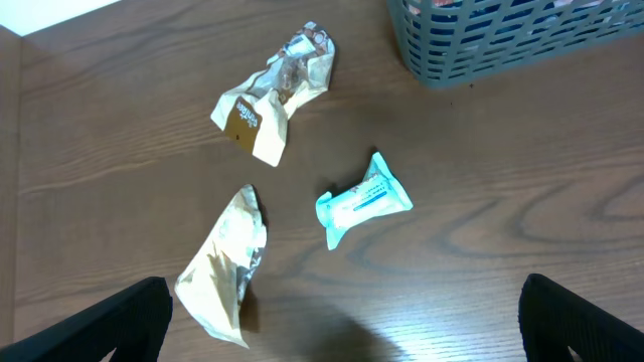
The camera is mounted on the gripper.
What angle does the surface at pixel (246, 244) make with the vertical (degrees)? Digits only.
44

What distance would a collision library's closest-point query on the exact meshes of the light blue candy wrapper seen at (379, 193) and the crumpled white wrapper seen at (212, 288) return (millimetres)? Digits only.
83

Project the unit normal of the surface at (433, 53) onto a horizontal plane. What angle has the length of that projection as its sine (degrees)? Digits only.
81

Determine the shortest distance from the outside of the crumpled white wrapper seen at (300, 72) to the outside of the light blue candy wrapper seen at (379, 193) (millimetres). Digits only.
96

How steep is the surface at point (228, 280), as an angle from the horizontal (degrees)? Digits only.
72

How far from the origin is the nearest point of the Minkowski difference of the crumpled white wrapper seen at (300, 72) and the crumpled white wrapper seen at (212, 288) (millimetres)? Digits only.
41

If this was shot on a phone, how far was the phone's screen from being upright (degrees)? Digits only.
74

